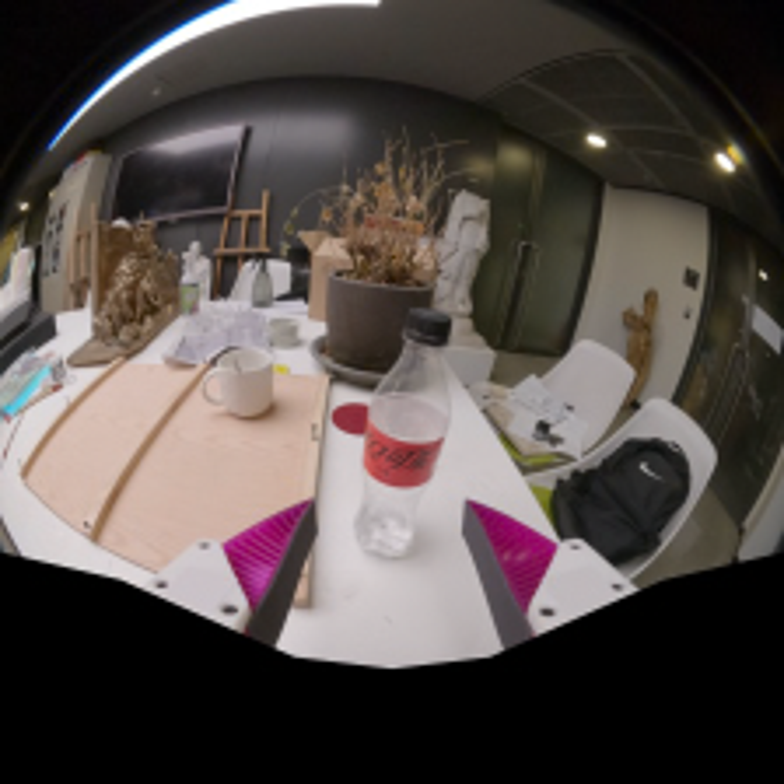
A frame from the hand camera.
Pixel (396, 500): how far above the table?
Its height is 9.2 centimeters.

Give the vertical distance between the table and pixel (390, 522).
Its height is 5.9 centimeters.

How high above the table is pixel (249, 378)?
Its height is 7.5 centimeters.

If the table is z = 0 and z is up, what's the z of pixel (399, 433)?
It's 16.2 centimeters up.

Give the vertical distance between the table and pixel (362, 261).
Its height is 22.6 centimeters.

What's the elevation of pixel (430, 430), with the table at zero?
Its height is 16.7 centimeters.

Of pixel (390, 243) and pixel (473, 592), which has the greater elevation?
Pixel (390, 243) is higher.

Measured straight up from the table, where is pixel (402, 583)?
Its height is 0.0 centimeters.

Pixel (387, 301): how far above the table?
It's 17.0 centimeters up.

